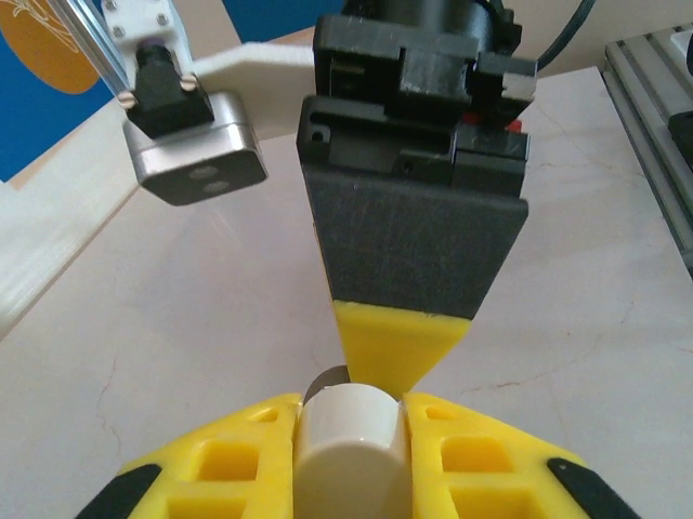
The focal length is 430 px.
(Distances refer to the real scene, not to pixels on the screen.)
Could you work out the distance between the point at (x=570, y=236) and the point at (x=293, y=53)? I get 28.9 centimetres.
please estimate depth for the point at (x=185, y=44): The camera is 13.9 centimetres from the point at (x=185, y=44).
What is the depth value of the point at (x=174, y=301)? Roughly 45.9 centimetres from the viewpoint.
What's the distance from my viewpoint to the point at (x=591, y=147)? I'd estimate 41.0 centimetres.
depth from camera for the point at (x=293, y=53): Close to 13.4 centimetres.
